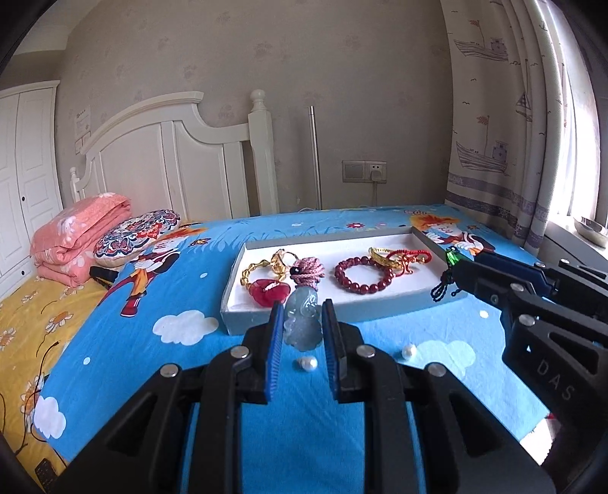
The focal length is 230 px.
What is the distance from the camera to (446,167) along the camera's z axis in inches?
30.71

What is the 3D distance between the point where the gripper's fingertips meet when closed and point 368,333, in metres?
0.12

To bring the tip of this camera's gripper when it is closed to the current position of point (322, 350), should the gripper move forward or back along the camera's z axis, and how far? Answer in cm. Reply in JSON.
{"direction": "forward", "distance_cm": 7.3}

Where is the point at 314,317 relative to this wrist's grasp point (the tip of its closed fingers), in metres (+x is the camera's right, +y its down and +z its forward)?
(0.006, -0.001, -0.015)

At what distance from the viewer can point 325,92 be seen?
73.5 cm

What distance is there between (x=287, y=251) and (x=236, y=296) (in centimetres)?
11.6

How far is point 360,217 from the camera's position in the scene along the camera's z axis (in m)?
0.53

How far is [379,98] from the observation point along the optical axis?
2.351 ft

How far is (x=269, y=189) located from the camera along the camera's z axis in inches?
33.86

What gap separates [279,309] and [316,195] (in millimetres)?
761

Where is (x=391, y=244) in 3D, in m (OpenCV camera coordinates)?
(0.148, -0.010, 0.377)

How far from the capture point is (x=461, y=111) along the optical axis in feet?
1.62

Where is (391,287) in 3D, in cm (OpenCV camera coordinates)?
(11.0, 4.7, 27.6)

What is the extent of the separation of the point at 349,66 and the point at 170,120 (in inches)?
30.63

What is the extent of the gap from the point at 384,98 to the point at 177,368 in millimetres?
957

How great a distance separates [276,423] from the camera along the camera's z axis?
138mm

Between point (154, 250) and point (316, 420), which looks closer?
point (316, 420)

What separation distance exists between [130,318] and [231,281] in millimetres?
161

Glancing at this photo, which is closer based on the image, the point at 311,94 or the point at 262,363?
the point at 262,363

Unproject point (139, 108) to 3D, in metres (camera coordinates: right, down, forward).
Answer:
(-0.766, -0.661, 0.743)

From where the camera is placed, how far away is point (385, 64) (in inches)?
25.45

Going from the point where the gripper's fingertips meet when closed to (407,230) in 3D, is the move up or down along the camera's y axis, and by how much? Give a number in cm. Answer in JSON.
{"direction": "up", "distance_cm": 6.9}

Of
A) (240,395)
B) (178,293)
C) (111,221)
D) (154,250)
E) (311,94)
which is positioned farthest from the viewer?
(111,221)

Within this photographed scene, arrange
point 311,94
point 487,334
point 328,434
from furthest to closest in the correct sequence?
1. point 311,94
2. point 487,334
3. point 328,434

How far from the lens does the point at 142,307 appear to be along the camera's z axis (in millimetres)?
269

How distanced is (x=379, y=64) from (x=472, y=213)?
64.1 cm

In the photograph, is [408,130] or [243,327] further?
[408,130]
